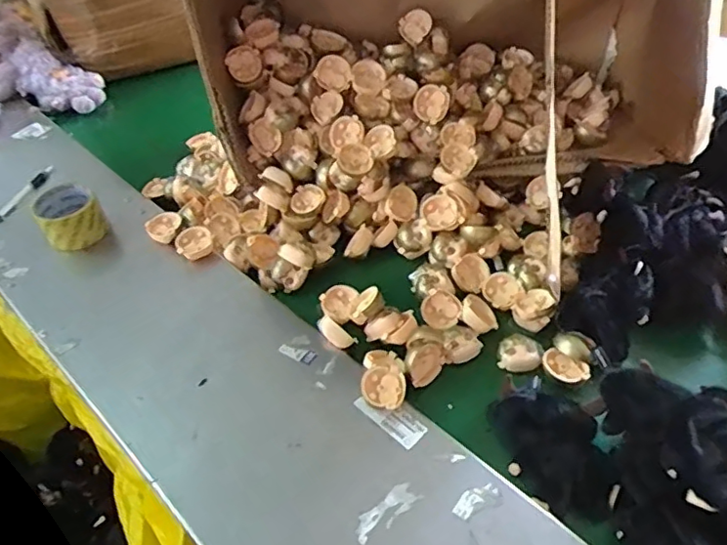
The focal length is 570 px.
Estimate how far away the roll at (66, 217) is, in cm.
81.2
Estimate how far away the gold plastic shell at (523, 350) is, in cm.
66.2
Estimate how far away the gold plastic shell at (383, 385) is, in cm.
61.0
